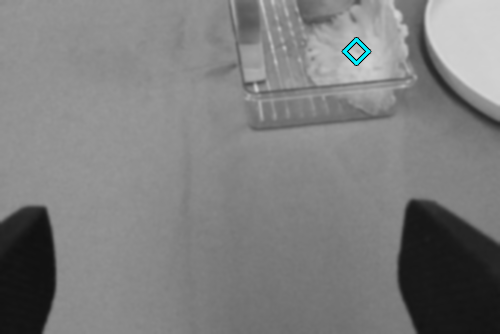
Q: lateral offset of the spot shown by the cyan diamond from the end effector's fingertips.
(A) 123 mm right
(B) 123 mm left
(A) 123 mm right
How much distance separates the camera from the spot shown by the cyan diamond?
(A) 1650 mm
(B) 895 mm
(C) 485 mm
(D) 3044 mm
(C) 485 mm
